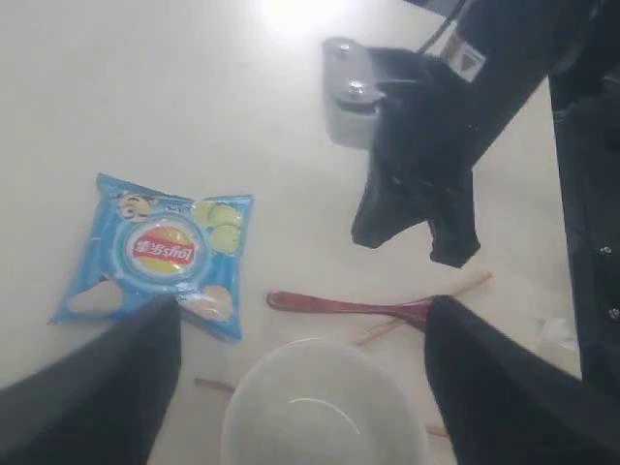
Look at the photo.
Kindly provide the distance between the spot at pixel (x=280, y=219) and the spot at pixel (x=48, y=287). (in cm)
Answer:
It's about 18.6cm.
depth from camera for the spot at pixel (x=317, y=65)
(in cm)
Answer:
The spot at pixel (x=317, y=65) sits about 57.6cm away.
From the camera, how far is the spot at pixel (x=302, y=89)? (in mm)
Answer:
Roughly 542mm.
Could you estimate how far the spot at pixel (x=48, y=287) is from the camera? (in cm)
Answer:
34.2cm.
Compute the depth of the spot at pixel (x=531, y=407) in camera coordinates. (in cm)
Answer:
Roughly 7.2cm from the viewpoint.
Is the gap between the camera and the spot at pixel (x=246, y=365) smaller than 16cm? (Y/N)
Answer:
N
